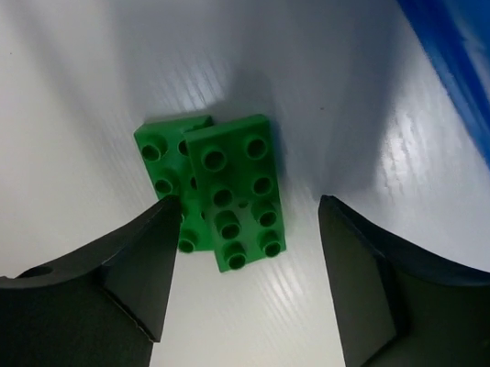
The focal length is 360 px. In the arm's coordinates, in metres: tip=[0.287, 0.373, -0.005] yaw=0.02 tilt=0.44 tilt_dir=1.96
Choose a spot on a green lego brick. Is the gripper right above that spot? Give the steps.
Green lego brick: at (231, 153)
Going straight down, the gripper lands at: (248, 203)
Gap right in the image ≈ -0.005 m
Gap up in the image ≈ 0.025 m
Image right, in the arm's axes = (cos(yaw), sin(yaw)) = (cos(0.02), sin(0.02)) = (1.000, 0.020)
Image up, in the arm's axes = (-sin(yaw), cos(yaw)) = (-0.020, 1.000)
Move = gap right × image right + gap up × image up = -0.005 × (1.000, 0.020) + 0.025 × (-0.020, 1.000) = (-0.005, 0.025) m
Goal = tip + move = (0.287, 0.373) + (-0.005, 0.025) = (0.282, 0.398) m
Length of the move = √((-0.005)² + 0.025²) = 0.025 m
Lined up (within 0.02 m)? 0.025 ≥ 0.02, so no
